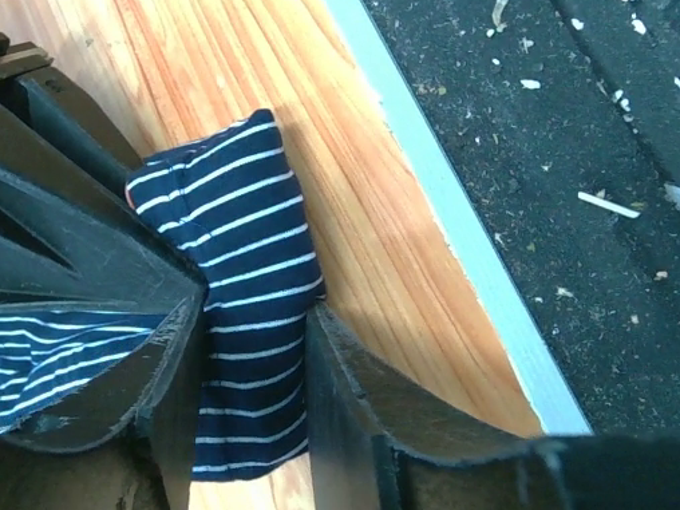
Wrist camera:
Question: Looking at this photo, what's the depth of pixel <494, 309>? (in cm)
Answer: 12.9 cm

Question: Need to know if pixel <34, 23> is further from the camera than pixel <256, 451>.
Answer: Yes

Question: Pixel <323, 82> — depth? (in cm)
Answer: 14.0 cm

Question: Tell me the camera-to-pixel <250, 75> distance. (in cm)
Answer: 15.3 cm

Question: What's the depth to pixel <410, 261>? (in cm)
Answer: 13.4 cm

